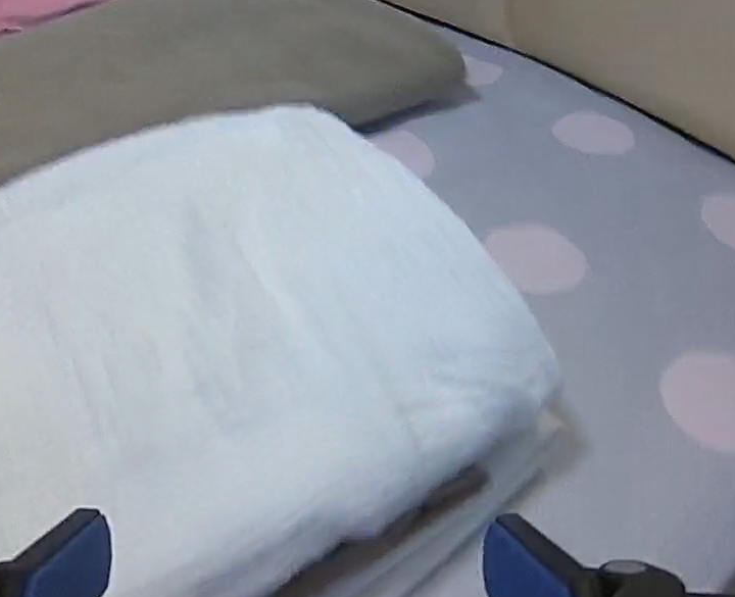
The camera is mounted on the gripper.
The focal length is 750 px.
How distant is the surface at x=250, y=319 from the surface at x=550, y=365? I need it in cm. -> 13.8 cm.
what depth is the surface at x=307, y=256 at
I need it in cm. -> 35.7 cm.
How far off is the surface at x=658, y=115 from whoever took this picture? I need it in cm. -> 70.1 cm.
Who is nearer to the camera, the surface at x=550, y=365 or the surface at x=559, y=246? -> The surface at x=550, y=365.
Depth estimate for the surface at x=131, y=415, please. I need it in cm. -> 29.2 cm.
